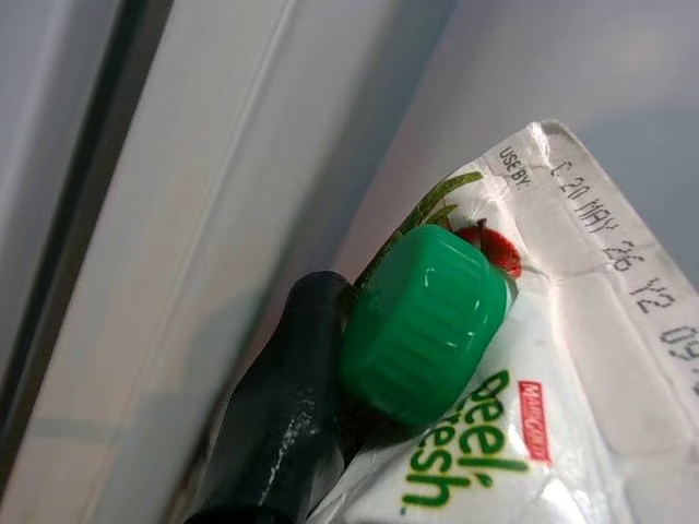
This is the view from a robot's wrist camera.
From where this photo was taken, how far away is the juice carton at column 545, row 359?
59 millimeters

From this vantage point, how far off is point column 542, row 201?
75 millimeters

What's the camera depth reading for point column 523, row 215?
75 millimeters

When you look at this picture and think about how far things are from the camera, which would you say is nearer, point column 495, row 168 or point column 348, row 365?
point column 348, row 365

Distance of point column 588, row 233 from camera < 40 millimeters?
no

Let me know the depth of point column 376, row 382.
61 millimeters

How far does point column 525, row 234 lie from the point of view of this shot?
74 millimeters

